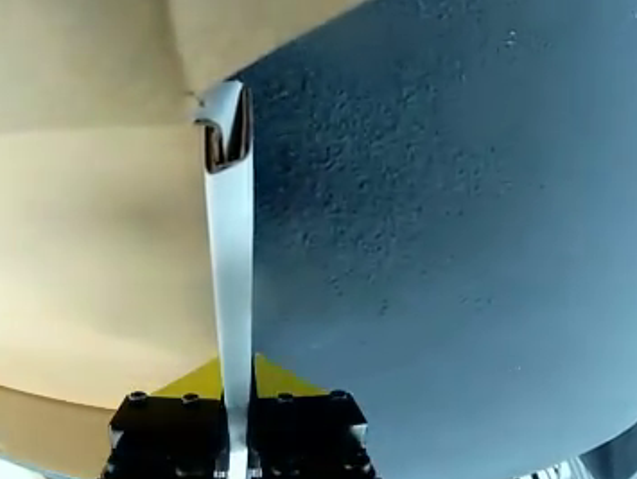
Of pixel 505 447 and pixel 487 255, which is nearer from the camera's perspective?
pixel 487 255

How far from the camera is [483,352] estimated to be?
0.489 ft

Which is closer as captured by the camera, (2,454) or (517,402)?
(2,454)

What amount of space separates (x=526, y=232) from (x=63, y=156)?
149 millimetres

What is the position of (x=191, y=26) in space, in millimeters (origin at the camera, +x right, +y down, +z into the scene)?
(-28, -50, 74)

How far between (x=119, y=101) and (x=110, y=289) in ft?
0.193

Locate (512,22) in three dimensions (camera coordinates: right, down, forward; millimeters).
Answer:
(61, -61, 88)

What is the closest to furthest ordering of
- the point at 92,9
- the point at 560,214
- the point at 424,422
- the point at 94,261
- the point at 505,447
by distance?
the point at 92,9, the point at 94,261, the point at 560,214, the point at 424,422, the point at 505,447

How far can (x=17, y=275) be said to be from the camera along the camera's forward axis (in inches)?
3.80

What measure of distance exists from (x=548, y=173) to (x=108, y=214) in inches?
5.50

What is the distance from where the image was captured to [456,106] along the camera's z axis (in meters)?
0.099

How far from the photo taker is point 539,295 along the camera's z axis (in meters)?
0.137

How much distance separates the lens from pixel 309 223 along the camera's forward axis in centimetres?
11.1

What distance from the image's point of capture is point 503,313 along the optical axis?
13.9cm

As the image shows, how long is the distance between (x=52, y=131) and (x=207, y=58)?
4.5 centimetres

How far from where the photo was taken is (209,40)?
0.077 meters

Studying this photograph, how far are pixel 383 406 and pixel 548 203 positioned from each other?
10.8cm

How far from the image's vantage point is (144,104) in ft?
0.263

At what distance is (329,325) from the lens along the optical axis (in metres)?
0.131

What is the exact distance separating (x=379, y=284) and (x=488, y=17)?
0.090 meters

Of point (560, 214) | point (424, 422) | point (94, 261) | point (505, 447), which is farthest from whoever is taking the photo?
point (505, 447)

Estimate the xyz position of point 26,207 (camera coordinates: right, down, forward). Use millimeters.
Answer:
(-85, -9, 86)

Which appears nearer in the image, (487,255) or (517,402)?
(487,255)
